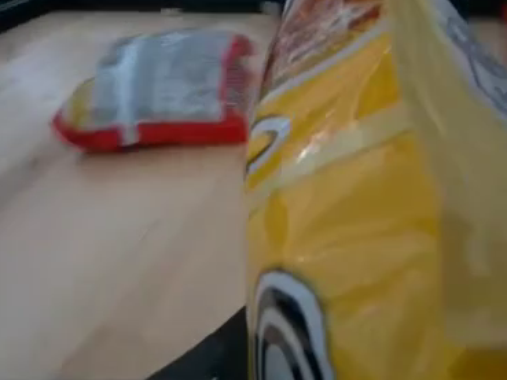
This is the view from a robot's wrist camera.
> How wide is the packet at [164, 98], for grasping purposes?
0.116m
